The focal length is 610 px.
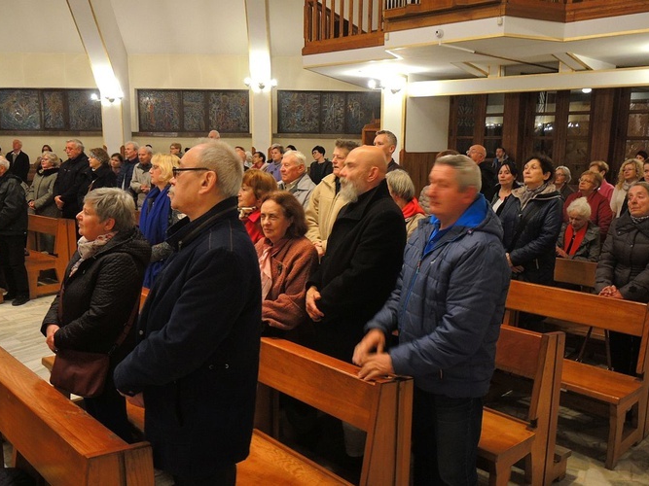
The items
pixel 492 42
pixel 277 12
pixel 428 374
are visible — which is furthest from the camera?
pixel 277 12

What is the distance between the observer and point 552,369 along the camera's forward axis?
293 cm

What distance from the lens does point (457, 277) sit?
2.20 m

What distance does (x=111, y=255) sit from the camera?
2.56 metres

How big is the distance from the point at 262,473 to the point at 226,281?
1.07 m

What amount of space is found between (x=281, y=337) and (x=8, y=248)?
14.6 ft

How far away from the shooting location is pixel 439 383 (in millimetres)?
2283

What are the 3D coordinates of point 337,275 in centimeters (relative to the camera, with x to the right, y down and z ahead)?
(6, 15, 286)

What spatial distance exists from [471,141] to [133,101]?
825 cm

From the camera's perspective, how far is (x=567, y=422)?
3.90 meters

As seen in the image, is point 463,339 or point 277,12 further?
point 277,12

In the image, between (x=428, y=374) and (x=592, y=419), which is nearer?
(x=428, y=374)

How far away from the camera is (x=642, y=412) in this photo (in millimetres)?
3584

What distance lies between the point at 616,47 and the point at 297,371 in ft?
22.2

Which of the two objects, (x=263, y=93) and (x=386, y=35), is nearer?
(x=386, y=35)

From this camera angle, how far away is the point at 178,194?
1.88 m

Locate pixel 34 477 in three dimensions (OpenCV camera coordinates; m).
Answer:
(-1.03, 0.83, 2.14)

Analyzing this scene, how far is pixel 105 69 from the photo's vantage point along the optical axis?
13624mm

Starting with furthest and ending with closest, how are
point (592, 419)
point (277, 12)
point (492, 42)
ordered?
1. point (277, 12)
2. point (492, 42)
3. point (592, 419)

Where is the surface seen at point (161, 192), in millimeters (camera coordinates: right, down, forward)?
(-1129, -346, 4200)

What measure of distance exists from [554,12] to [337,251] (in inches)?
217

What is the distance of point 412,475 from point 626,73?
737cm

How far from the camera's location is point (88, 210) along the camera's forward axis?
106 inches
